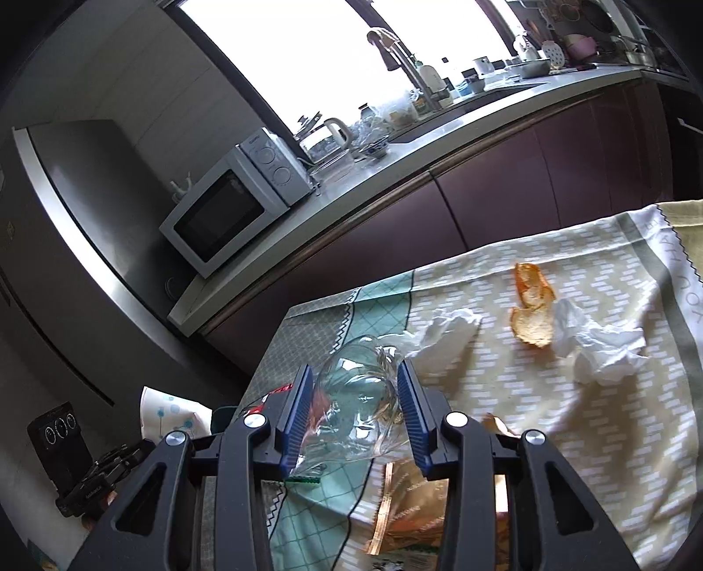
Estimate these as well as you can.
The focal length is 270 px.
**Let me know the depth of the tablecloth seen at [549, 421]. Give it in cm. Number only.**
13.6

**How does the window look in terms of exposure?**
Overexposed, almost pure white.

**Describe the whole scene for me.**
This is a tilted view of a kitchen, with a patterned tablecloth in the foreground holding orange peel, crumpled white tissues and some clear and shiny packaging. Behind it is a counter with dark purple cabinets, a microwave, a sink and various kitchen items beneath a bright window. A dark gray fridge stands on the left, and two black gripper fingers with blue pads reach in from the bottom.

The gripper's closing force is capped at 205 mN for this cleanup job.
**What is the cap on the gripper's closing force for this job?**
The closing force is capped at 205 mN.

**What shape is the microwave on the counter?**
The microwave is a rectangular box.

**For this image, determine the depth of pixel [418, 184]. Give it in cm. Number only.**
53.8

